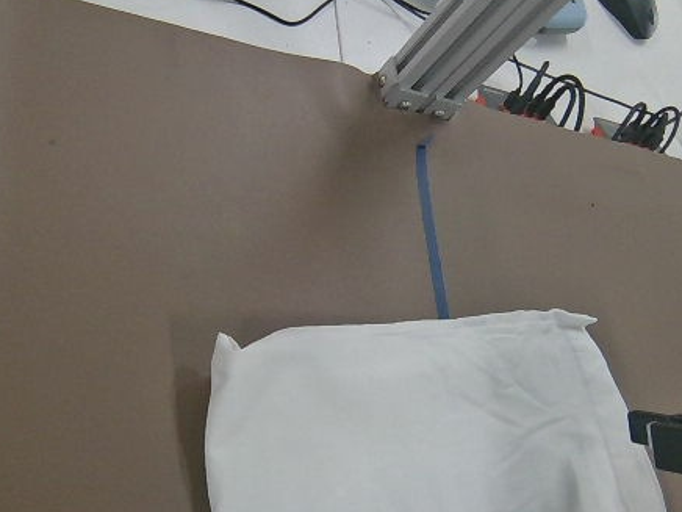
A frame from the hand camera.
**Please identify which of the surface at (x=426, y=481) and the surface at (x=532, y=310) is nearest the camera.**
I'd say the surface at (x=426, y=481).

